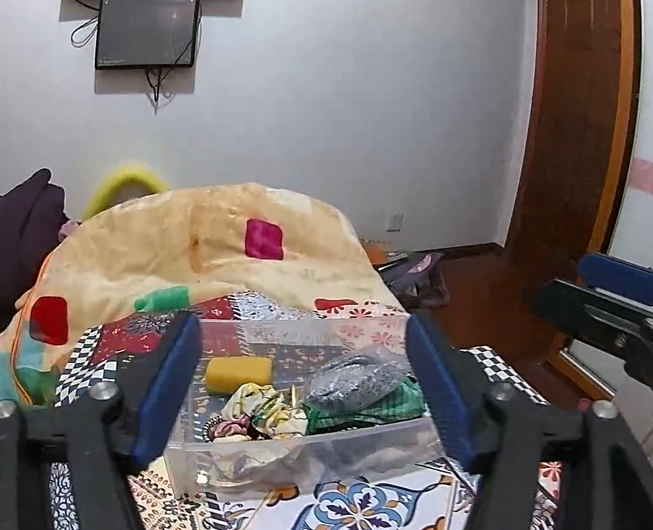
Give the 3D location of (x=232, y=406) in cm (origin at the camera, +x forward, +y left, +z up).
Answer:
(30.3, 7.9, -12.5)

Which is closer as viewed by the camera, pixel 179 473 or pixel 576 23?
pixel 179 473

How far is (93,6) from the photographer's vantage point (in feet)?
3.207

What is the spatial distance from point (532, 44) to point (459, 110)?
29.92 inches

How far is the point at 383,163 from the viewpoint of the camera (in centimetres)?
178.2

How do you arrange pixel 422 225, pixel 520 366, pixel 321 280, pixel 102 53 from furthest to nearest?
pixel 422 225 → pixel 520 366 → pixel 102 53 → pixel 321 280

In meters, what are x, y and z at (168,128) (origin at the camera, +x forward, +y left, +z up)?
(1.339, 0.634, 0.540)

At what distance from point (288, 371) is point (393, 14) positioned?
1.693 meters

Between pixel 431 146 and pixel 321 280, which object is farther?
pixel 431 146

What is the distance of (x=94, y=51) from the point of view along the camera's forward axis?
1070mm

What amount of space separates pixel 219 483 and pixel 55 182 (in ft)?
4.987

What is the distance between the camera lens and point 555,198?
6.065 feet

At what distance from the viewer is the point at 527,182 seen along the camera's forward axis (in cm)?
204.6

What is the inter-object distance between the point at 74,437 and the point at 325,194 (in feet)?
5.646

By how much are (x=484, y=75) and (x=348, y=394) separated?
208.2cm

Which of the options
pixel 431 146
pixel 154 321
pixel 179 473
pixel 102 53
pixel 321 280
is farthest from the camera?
pixel 431 146

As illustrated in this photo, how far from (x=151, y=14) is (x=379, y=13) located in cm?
101.2

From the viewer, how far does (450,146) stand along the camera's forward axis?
1894 mm

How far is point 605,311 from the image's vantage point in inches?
4.27

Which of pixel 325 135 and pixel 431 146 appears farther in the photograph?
pixel 431 146

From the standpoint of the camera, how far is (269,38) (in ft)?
4.327

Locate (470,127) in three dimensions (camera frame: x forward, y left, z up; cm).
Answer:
(189.6, -82.0, 74.9)

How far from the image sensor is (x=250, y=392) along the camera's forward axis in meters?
0.305
